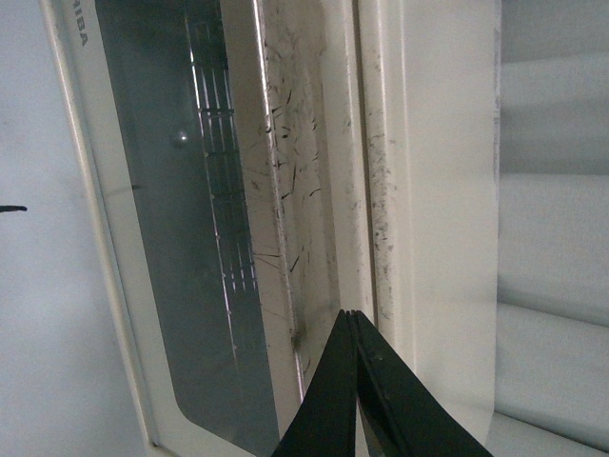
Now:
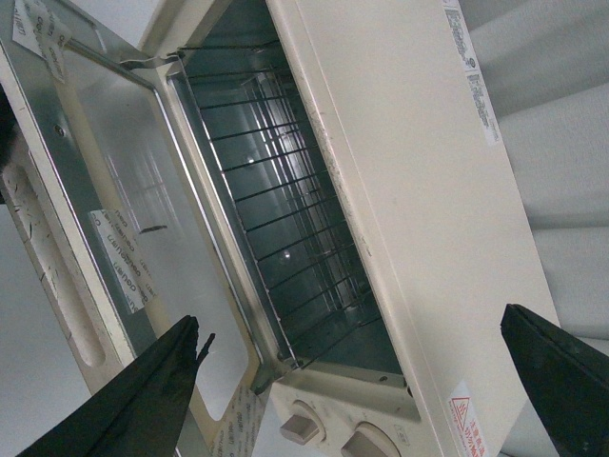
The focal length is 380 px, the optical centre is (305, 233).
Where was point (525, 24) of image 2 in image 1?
[572, 79]
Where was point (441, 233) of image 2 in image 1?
[453, 325]
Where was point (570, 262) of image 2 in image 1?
[526, 344]
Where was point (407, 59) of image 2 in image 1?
[465, 80]
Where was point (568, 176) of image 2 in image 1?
[558, 260]
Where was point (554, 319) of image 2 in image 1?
[491, 397]
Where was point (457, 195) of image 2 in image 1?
[468, 270]
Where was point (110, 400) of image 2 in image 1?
on the gripper
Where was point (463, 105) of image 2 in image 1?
[486, 153]
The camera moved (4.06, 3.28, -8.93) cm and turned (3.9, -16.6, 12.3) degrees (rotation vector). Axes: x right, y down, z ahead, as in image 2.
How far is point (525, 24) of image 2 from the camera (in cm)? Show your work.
In image 1: (572, 79)
Lens distortion: small
Without the rotation = (572, 79) rotated by (-3.9, 16.6, -12.3) degrees = (716, -10)
Parallax in x = 716 - 525 = 191 px
Pixels from centre = 716 - 305 = 411 px
Depth = (focal length * move right - pixels from centre * move ahead) / parallax = (380 * 4.06 - 411 * (-8.93)) / 191 = (1542.8 - (-3670.23)) / 191 = 5213.03 / 191 = 27.3 cm
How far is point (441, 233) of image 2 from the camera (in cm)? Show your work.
In image 1: (453, 325)
Lens distortion: small
Without the rotation = (453, 325) rotated by (-3.9, 16.6, -12.3) degrees = (629, 319)
Parallax in x = 629 - 441 = 188 px
Pixels from centre = 629 - 305 = 324 px
Depth = (focal length * move right - pixels from centre * move ahead) / parallax = (380 * 4.06 - 324 * (-8.93)) / 188 = (1542.8 - (-2893.32)) / 188 = 4436.12 / 188 = 23.6 cm
